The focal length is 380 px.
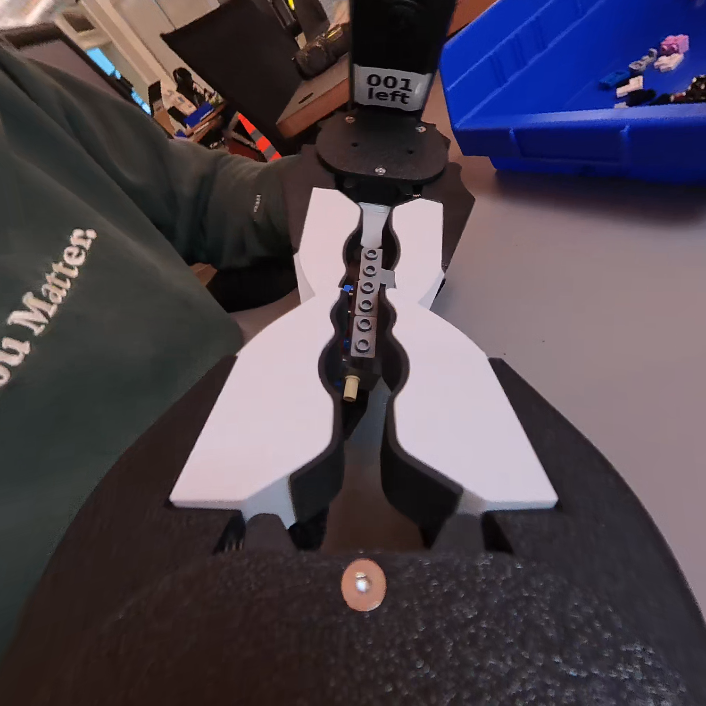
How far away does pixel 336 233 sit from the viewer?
179mm

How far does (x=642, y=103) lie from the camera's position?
25.4cm

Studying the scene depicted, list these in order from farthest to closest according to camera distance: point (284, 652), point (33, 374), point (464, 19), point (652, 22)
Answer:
point (464, 19), point (652, 22), point (33, 374), point (284, 652)

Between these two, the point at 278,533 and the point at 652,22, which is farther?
the point at 652,22

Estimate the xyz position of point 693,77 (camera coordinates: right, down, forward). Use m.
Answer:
(0.242, -0.196, 0.243)

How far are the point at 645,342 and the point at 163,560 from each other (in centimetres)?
19.1

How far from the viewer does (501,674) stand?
45mm

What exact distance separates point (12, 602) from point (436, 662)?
22.1 cm

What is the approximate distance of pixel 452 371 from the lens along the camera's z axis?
0.299 ft

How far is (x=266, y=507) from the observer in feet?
0.221

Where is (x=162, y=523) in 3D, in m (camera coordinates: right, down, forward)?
(-0.030, 0.026, 0.064)

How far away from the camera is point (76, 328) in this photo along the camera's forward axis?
22.4 cm

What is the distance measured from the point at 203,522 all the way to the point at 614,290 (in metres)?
0.208

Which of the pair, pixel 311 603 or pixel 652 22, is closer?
pixel 311 603

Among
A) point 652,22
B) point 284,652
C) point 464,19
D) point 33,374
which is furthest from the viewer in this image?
point 464,19

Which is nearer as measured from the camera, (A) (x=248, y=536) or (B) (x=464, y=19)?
(A) (x=248, y=536)

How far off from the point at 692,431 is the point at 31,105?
41.1 cm

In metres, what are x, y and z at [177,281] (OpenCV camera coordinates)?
(-0.140, -0.060, 0.305)

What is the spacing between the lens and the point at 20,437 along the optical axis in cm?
19.7

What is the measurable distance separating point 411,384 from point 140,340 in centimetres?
23.3

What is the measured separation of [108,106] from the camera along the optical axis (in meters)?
0.309

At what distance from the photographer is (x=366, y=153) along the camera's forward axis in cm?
19.4

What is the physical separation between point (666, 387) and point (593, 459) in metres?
0.113
